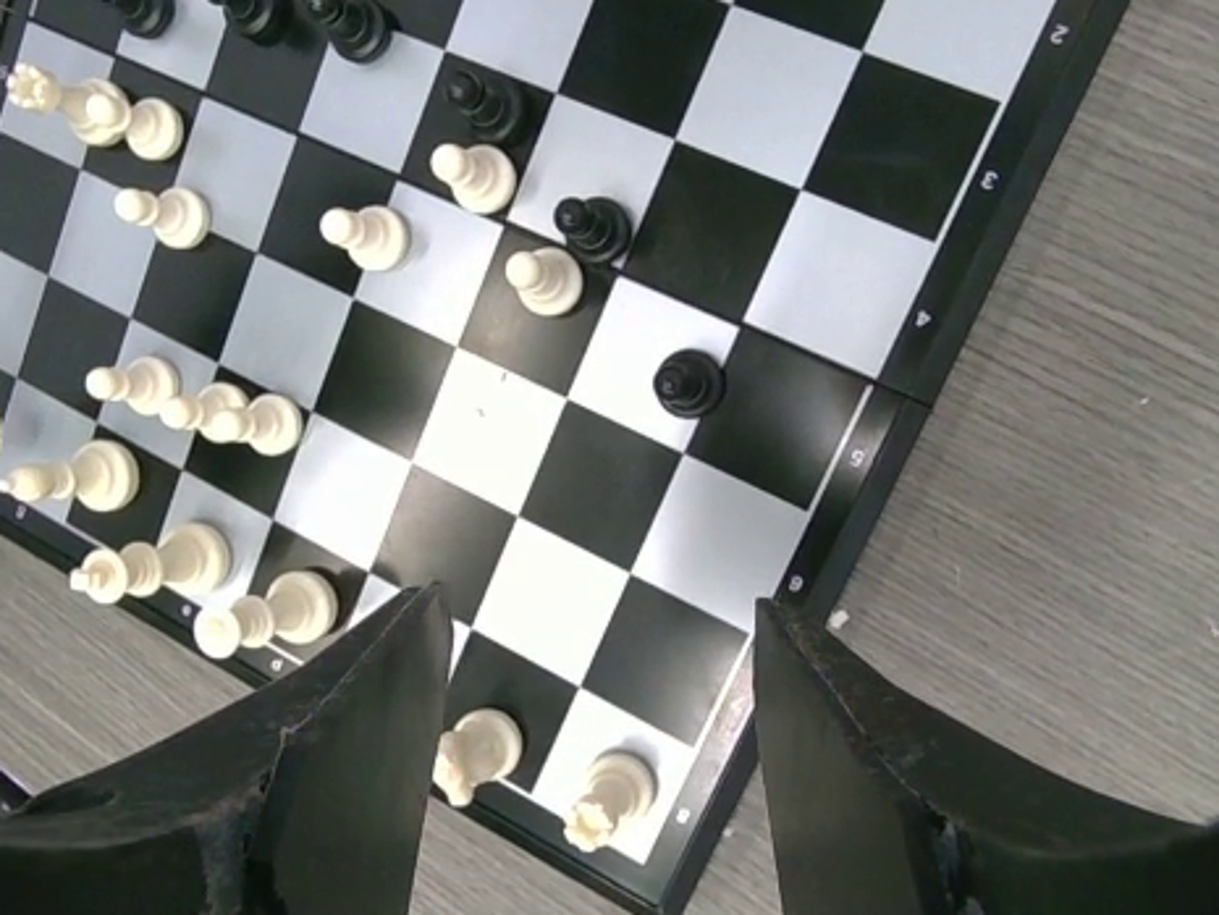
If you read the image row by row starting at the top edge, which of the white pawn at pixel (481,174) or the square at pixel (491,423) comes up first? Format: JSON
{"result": "the white pawn"}
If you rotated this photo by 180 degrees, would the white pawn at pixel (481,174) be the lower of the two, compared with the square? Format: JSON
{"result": "yes"}
